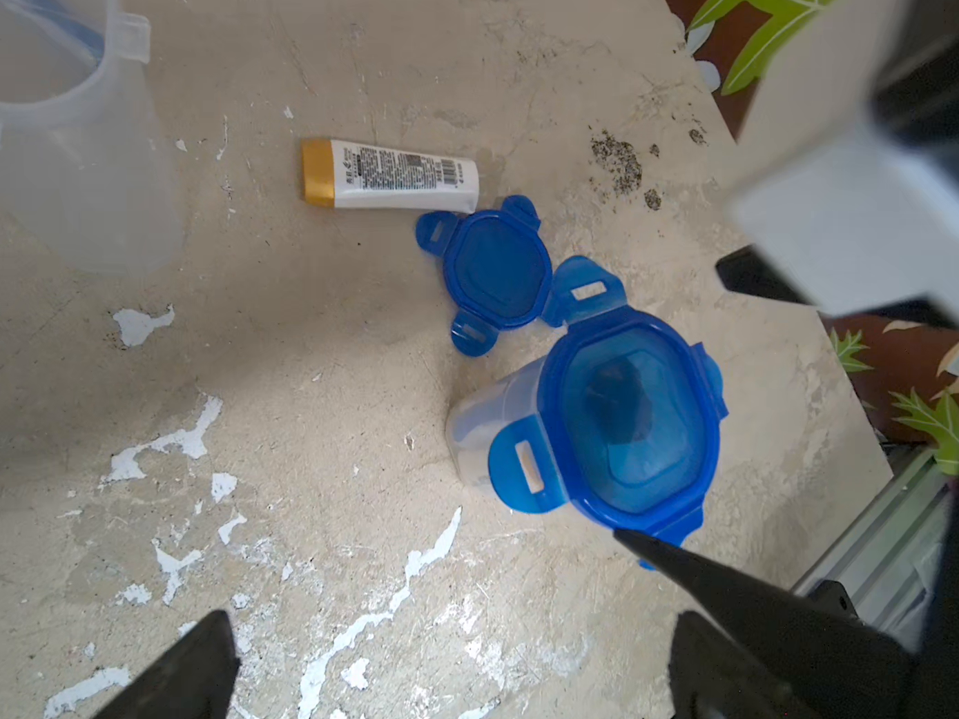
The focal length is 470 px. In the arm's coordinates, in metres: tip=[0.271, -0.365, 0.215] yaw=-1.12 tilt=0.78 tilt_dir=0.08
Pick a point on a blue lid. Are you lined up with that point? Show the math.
Blue lid: at (491, 251)
Going straight down, the gripper lands at: (339, 549)
Offset right in the picture ≈ 0.097 m
Offset up in the picture ≈ 0.193 m
Picture right, in the arm's axes = (cos(yaw), sin(yaw)) = (cos(-1.12), sin(-1.12)) = (0.436, -0.900)
Picture up, in the arm's axes = (-sin(yaw), cos(yaw)) = (0.900, 0.436)
Move = offset right · picture right + offset up · picture up = 0.097 · (0.436, -0.900) + 0.193 · (0.900, 0.436) = (0.216, -0.003) m
Goal = tip + move = (0.271, -0.365) + (0.216, -0.003) = (0.487, -0.368) m
Length of the move = √(0.216² + (-0.003)²) = 0.216 m
Lined up (within 0.02 m)? 0.216 ≥ 0.02, so no
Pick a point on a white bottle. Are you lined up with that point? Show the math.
White bottle: at (353, 173)
Going straight down, the gripper lands at: (339, 549)
Offset right in the picture ≈ -0.007 m (measured parallel to the ground, though from here the point appears right of the landing spot)
Offset up in the picture ≈ 0.217 m
Picture right, in the arm's axes = (cos(yaw), sin(yaw)) = (cos(-1.12), sin(-1.12)) = (0.436, -0.900)
Picture up, in the arm's axes = (-sin(yaw), cos(yaw)) = (0.900, 0.436)
Move = offset right · picture right + offset up · picture up = -0.007 · (0.436, -0.900) + 0.217 · (0.900, 0.436) = (0.192, 0.101) m
Goal = tip + move = (0.271, -0.365) + (0.192, 0.101) = (0.463, -0.264) m
Length of the move = √(0.192² + 0.101²) = 0.217 m
Lined up (within 0.02 m)? 0.217 ≥ 0.02, so no
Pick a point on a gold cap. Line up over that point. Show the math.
Gold cap: at (316, 148)
Going straight down, the gripper lands at: (339, 549)
Offset right in the picture ≈ -0.031 m
Offset up in the picture ≈ 0.230 m
Picture right, in the arm's axes = (cos(yaw), sin(yaw)) = (cos(-1.12), sin(-1.12)) = (0.436, -0.900)
Picture up, in the arm's axes = (-sin(yaw), cos(yaw)) = (0.900, 0.436)
Move = offset right · picture right + offset up · picture up = -0.031 · (0.436, -0.900) + 0.230 · (0.900, 0.436) = (0.193, 0.128) m
Goal = tip + move = (0.271, -0.365) + (0.193, 0.128) = (0.464, -0.237) m
Length of the move = √(0.193² + 0.128²) = 0.232 m
Already lined up (within 0.02 m)? 0.232 ≥ 0.02, so no
